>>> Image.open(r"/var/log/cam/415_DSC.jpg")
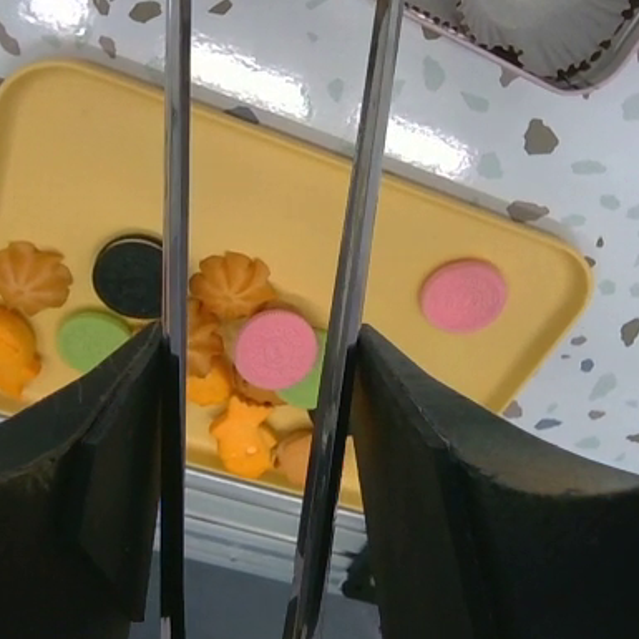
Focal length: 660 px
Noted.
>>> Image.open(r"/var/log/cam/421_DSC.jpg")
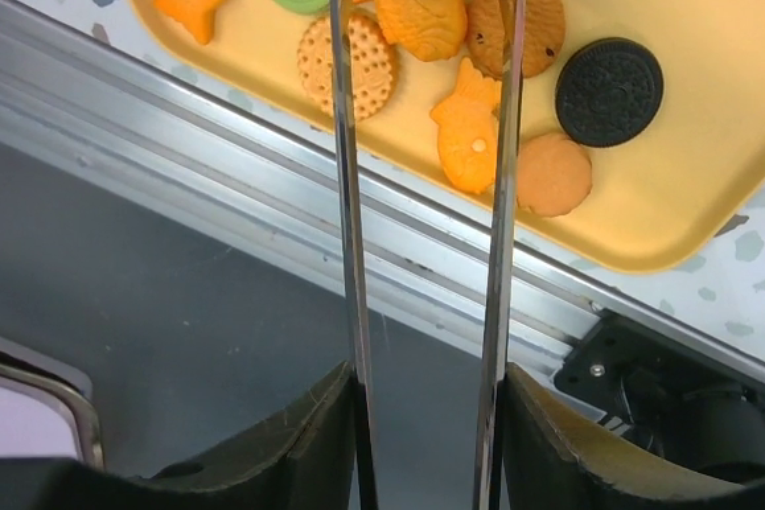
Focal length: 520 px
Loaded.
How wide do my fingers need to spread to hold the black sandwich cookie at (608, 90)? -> About 4.5 cm.
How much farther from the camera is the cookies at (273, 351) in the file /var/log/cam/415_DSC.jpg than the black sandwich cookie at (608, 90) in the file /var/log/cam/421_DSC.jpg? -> 11.8 cm.
